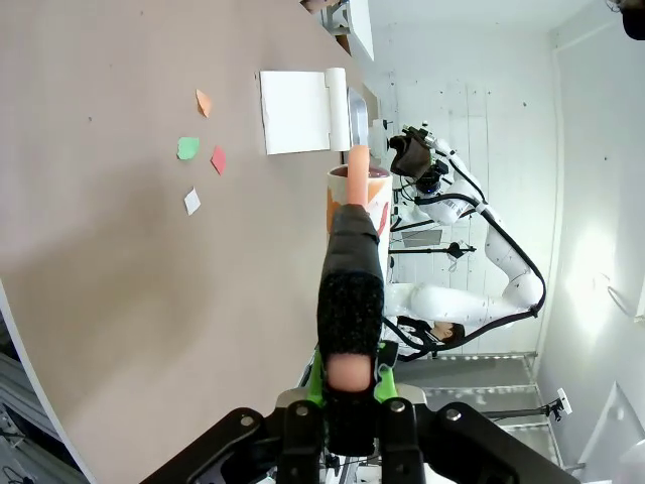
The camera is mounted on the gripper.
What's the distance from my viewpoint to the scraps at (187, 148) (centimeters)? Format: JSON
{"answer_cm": 27.4}
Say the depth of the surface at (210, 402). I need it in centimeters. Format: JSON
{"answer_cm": 29.9}
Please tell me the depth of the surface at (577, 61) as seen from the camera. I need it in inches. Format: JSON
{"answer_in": 102.7}
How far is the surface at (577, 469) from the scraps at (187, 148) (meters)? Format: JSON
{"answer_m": 3.878}
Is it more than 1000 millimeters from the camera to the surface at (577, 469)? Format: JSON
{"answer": true}
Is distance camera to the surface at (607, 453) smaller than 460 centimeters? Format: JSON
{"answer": true}
